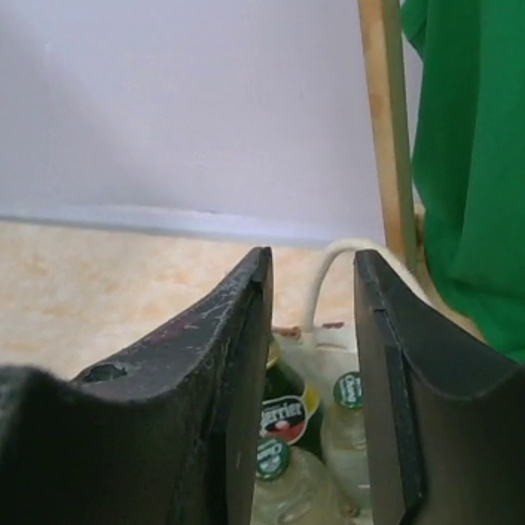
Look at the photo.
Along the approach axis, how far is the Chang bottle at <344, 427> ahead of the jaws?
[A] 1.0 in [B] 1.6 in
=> B
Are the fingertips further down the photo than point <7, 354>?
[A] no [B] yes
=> A
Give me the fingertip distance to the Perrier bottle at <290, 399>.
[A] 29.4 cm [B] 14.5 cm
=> A
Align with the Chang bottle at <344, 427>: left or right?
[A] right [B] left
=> A
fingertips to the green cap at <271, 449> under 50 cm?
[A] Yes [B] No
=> A
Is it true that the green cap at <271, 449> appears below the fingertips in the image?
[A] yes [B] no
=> A
